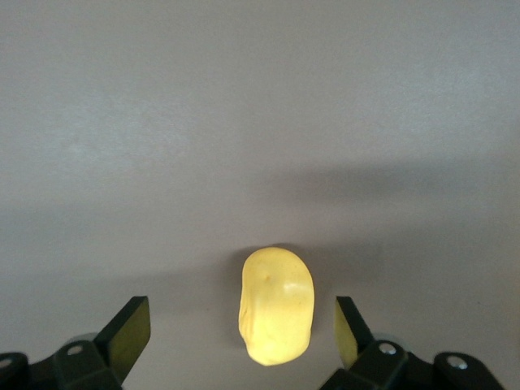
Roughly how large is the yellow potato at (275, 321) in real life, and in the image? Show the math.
True size ≈ 8.6 cm
Opposite edges: (272, 364), (281, 249)
Apparent size = √((281 - 272)² + (364 - 249)²) = 115 px
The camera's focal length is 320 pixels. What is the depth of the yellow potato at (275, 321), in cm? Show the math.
Depth = focal length · true size / apparent size = 320 · 8.6 / 115 = 23.9 cm
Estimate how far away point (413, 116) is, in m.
0.260
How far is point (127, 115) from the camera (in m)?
0.258
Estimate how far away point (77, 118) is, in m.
0.258
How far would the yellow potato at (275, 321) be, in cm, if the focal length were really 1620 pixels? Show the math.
Depth = focal length · true size / apparent size = 1620 · 8.6 / 115 = 121.1 cm
